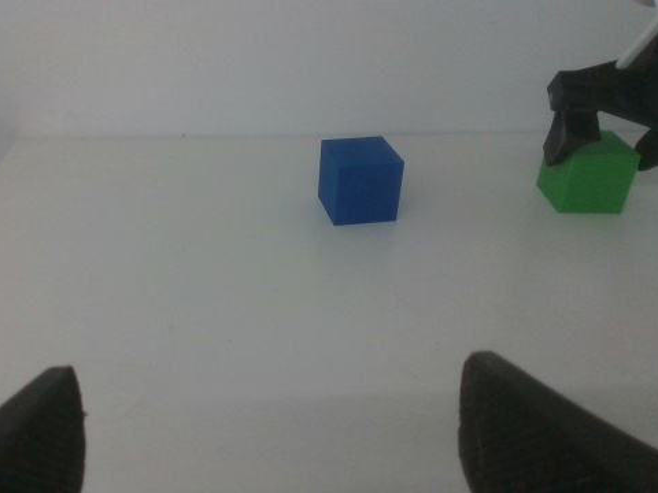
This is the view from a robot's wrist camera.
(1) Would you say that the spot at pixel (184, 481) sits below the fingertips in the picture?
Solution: yes
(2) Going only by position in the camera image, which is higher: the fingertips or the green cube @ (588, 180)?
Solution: the green cube @ (588, 180)
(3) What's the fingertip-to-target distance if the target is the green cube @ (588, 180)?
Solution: 44.7 centimetres
